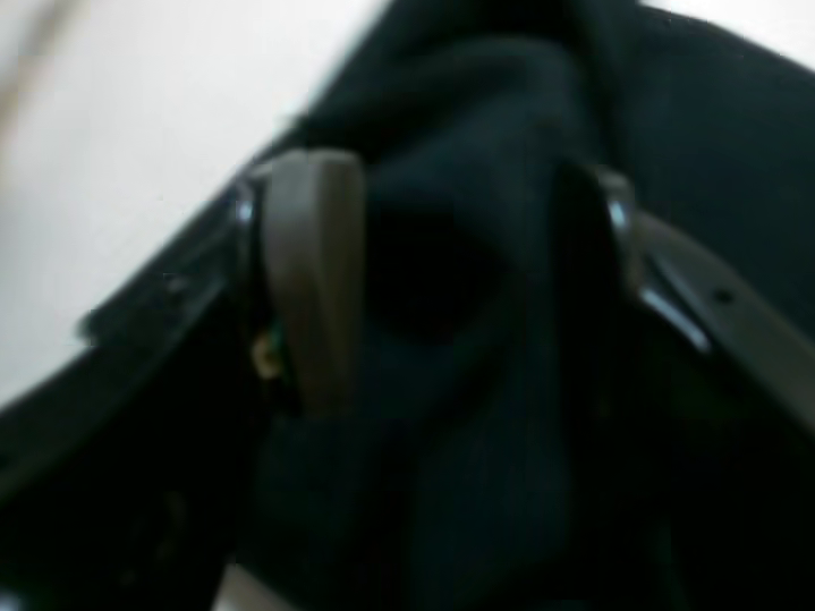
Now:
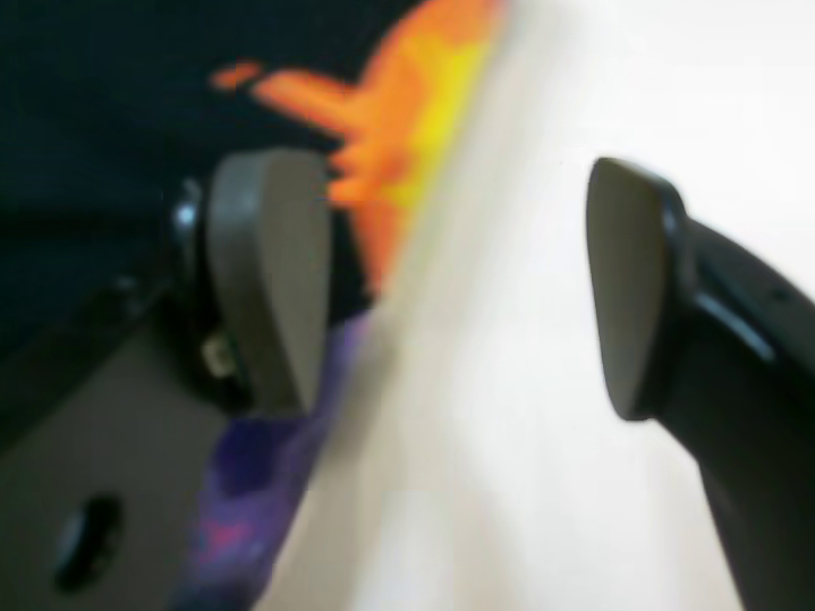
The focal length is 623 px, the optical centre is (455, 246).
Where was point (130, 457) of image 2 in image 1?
on the gripper
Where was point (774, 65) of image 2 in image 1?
out of view
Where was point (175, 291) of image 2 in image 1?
on the gripper
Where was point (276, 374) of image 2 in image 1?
on the gripper
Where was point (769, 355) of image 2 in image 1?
on the gripper
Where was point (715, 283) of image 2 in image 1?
on the gripper
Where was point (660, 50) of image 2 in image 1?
out of view
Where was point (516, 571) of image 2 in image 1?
out of view
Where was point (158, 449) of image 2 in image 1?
on the gripper
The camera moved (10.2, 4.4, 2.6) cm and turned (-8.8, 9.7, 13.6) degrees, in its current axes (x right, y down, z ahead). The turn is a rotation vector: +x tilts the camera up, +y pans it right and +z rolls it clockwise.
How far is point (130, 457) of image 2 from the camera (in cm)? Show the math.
Match in image 1: it moves with the camera, so can't triangulate
Estimated depth ≈ 7.1 cm
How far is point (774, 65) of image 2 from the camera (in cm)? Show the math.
Match in image 1: out of view, so can't triangulate
Estimated depth ≈ 18.8 cm
